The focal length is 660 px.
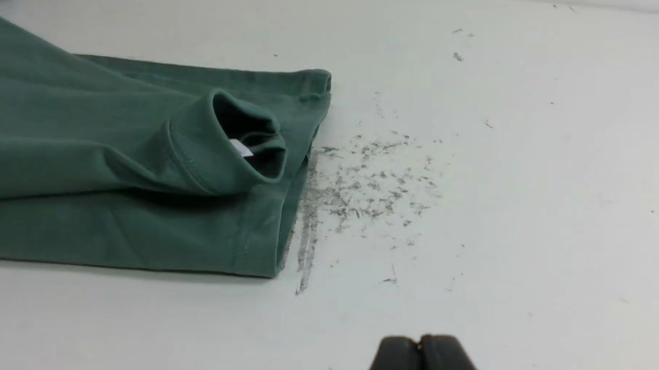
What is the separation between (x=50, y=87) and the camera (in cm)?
45.5

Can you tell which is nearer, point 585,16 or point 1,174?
point 1,174

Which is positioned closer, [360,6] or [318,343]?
[318,343]

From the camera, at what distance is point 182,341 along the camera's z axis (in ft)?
1.030

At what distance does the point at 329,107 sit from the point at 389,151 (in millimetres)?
80

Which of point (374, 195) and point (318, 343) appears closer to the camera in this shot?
point (318, 343)

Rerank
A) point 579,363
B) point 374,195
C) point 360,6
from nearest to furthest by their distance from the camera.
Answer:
point 579,363 < point 374,195 < point 360,6

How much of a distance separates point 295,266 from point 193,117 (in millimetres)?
93

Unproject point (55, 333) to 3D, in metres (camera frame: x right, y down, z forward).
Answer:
(-0.126, 0.069, 0.320)

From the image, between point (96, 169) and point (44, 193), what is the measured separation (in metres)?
0.035

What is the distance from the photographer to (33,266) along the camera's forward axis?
36.0 centimetres

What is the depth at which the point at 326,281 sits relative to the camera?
1.140 feet

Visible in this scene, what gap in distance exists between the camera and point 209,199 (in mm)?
362

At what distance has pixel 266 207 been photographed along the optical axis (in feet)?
1.178

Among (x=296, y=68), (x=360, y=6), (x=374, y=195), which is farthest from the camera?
(x=360, y=6)

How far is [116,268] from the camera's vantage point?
0.358 m

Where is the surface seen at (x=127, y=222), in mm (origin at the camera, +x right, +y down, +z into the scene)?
(-101, 19, 348)

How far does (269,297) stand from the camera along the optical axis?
338mm

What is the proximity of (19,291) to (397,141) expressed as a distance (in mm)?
253

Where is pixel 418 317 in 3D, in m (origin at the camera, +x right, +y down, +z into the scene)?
(0.044, 0.066, 0.324)

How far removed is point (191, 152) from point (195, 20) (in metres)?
0.371

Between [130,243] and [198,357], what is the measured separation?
0.075m

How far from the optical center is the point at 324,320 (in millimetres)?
323
